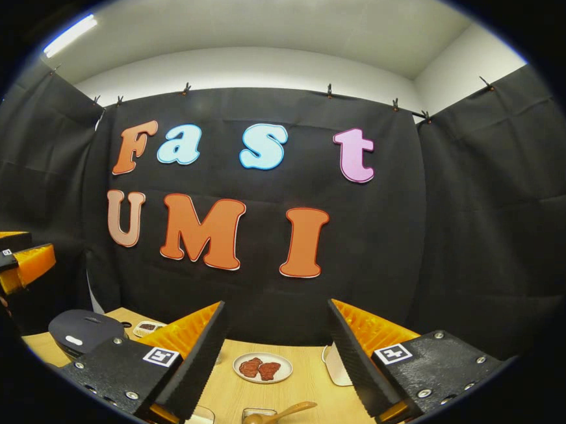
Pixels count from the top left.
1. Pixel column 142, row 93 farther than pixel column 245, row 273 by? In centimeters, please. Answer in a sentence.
The front-to-back separation from pixel column 245, row 273 back to pixel column 142, row 93 is 28.2 cm.
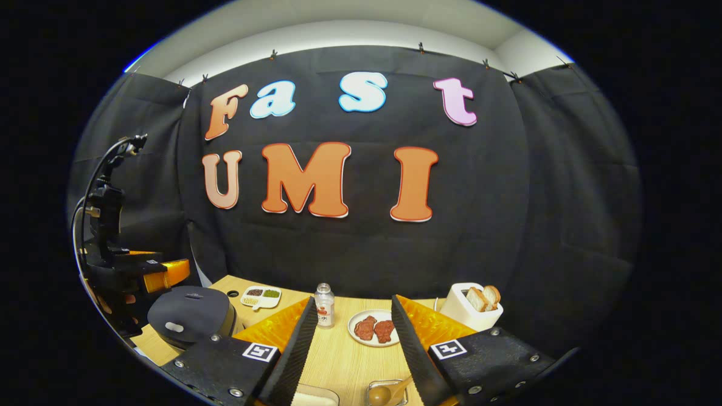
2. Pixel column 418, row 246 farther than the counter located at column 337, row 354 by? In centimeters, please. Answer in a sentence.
The front-to-back separation from the counter located at column 337, row 354 back to pixel column 418, row 246 is 31.5 cm.
